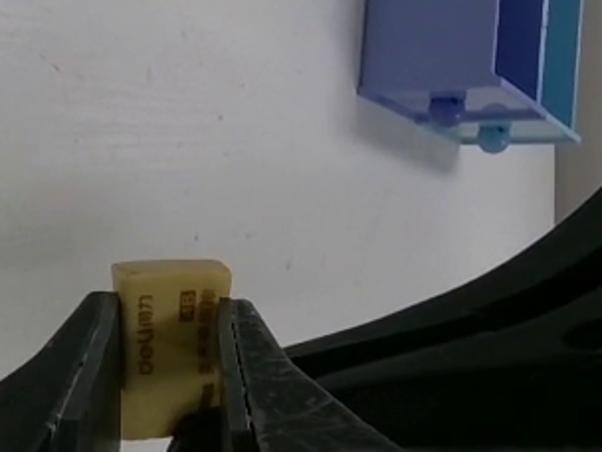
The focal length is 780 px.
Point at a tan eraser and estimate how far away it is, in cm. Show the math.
Pixel: (169, 296)
Edge pixels: (171, 261), (181, 417)
Span in the image = √((181 − 171)² + (417 − 261)²) = 156 px
Actual span ≈ 3.1 cm
Depth = focal length × actual span / span in the image = 780 × 3.1 / 156 = 15.5 cm
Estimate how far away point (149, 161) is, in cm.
28.7
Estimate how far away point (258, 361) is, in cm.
10.6
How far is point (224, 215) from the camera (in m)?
0.324
